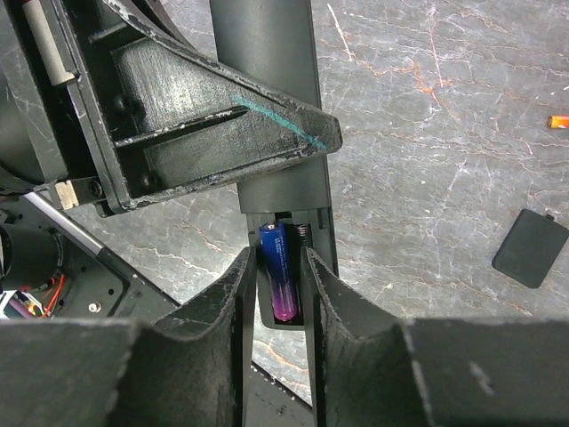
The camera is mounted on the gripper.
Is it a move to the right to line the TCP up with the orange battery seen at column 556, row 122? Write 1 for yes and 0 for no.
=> 1
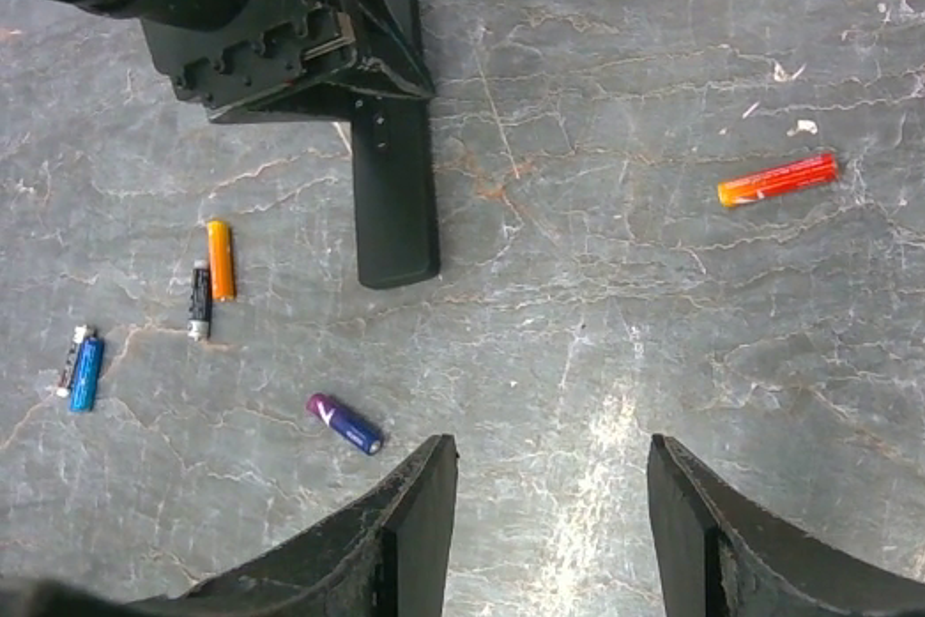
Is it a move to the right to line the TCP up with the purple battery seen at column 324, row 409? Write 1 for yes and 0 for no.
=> 0
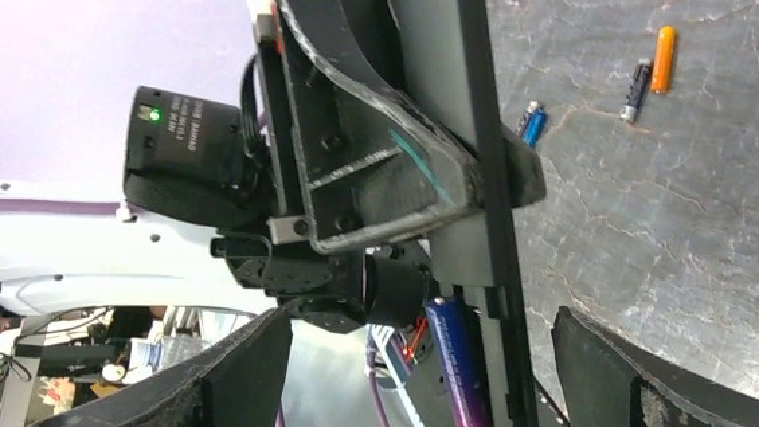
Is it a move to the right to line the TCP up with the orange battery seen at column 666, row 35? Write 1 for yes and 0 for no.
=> 1
